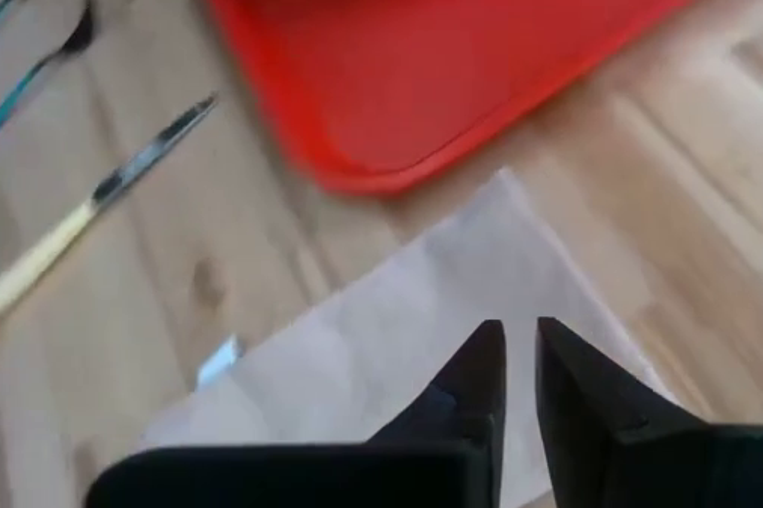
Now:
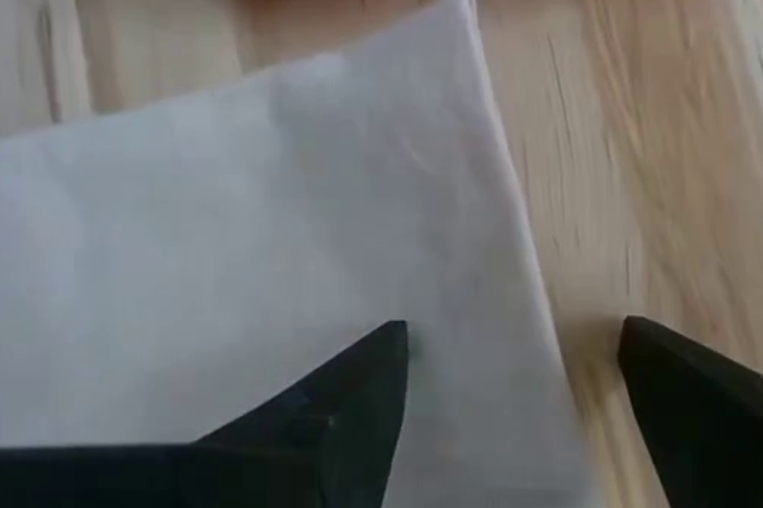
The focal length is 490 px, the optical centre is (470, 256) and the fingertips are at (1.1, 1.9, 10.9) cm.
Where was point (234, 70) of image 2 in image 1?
[397, 243]
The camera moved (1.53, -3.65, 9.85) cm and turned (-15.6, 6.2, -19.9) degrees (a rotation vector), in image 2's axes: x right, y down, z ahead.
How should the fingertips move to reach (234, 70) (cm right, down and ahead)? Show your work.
Same point in image 1: (397, 243)
Lens distortion: small
With the camera's turn undone = (397, 243) rotated by (15.6, -6.2, 19.9) degrees = (371, 70)
Parallax in x = 371 - 234 = 137 px
Pixels from centre = 371 - 470 = -99 px
Depth = (focal length · move right - pixels from centre · move ahead) / parallax = (490 · 1.53 - (-99) · 9.85) / 137 = (749.7 - (-975.15)) / 137 = 1724.85 / 137 = 12.6 cm
Right of the camera = (x - centre x) · depth / focal length = (234 - 470) · 12.6 / 490 = -6.1 cm
Down from the camera = (y - centre y) · depth / focal length = (70 - 256) · 12.6 / 490 = -4.8 cm
From the fingertips = (right, down, depth) - fingertips = (-6.1, -4.8, 12.6) - (1.1, 1.9, 10.9) = (-7.2, -6.7, 1.7) cm
Between the fingers? no
